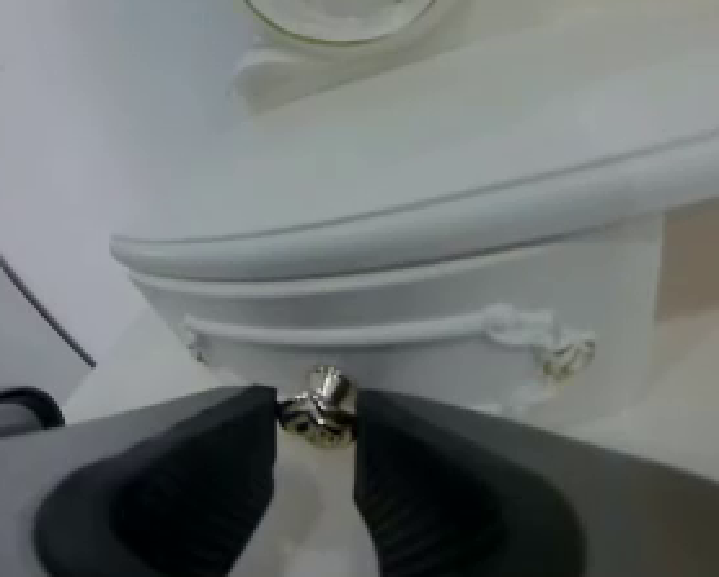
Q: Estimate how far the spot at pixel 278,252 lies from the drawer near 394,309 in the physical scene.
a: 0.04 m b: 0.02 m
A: a
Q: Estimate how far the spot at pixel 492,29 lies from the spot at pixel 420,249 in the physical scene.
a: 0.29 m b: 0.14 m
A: b
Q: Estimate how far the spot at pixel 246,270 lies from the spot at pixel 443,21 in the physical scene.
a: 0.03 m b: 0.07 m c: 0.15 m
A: c
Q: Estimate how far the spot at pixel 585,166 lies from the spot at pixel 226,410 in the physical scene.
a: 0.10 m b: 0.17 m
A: a
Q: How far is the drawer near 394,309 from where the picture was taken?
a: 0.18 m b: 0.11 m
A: b
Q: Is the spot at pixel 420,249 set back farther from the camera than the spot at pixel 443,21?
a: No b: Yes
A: a
